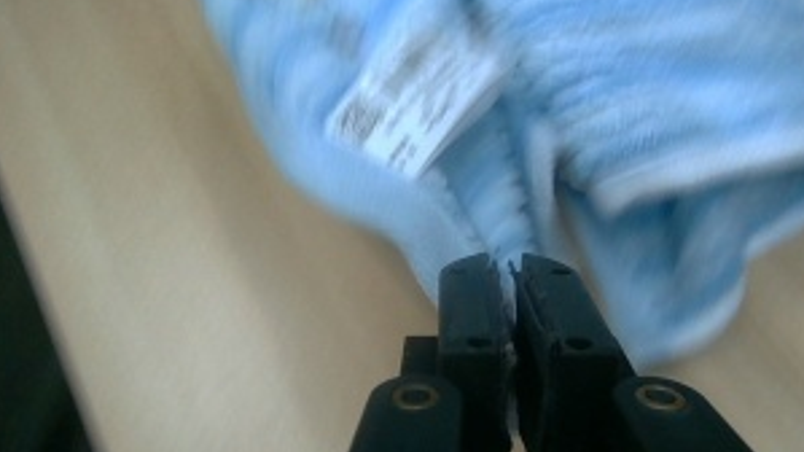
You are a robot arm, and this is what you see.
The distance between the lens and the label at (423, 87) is 13.6 centimeters.
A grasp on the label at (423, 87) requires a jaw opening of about 3.6 centimeters.
